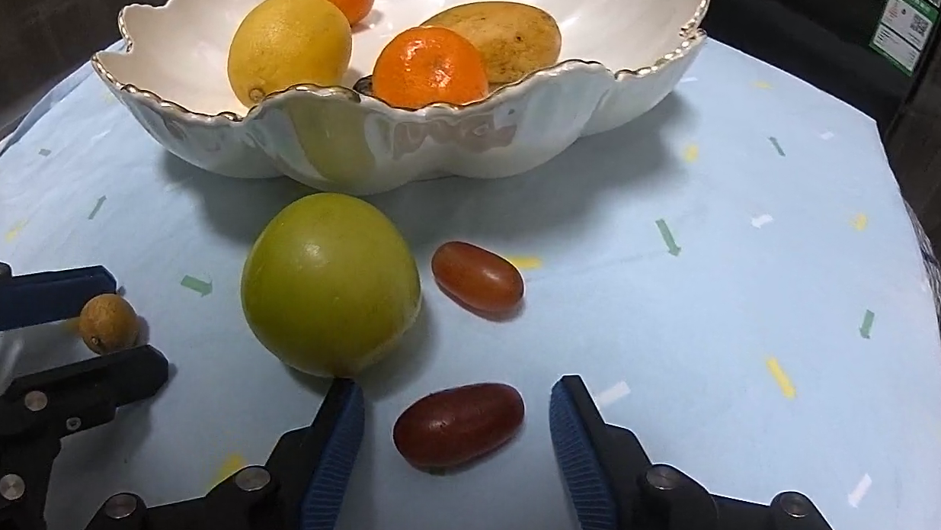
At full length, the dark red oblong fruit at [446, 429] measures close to 3.3 cm.
